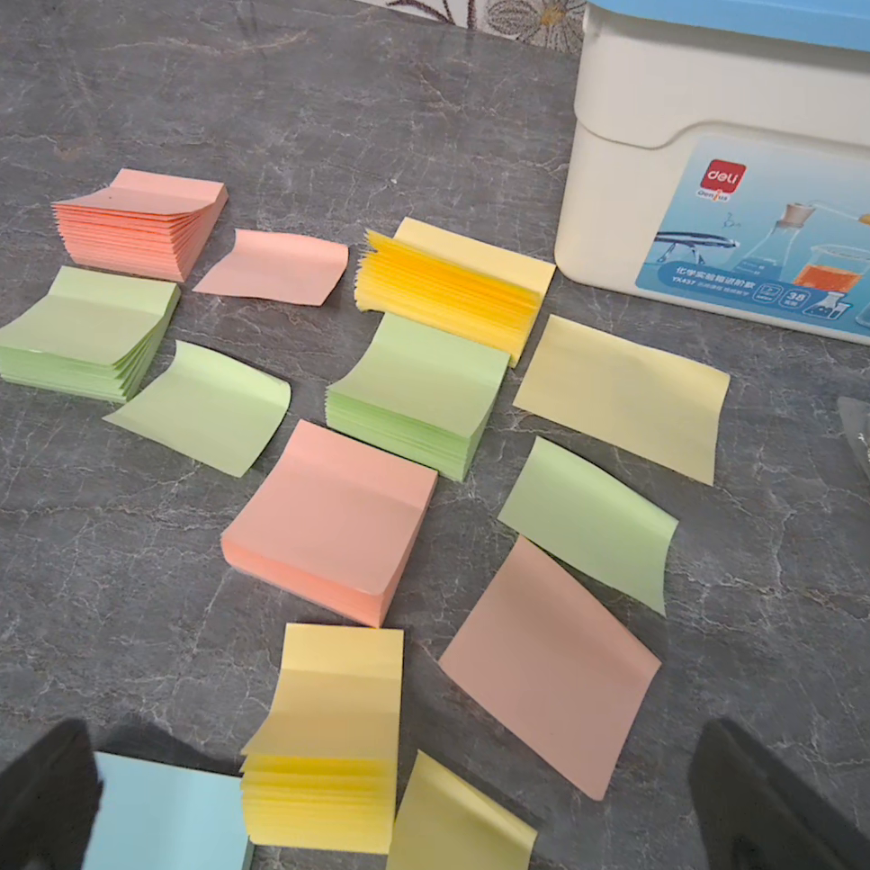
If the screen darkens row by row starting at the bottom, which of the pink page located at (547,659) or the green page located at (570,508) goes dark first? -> the pink page
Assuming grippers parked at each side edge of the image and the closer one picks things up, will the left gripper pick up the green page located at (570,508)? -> no
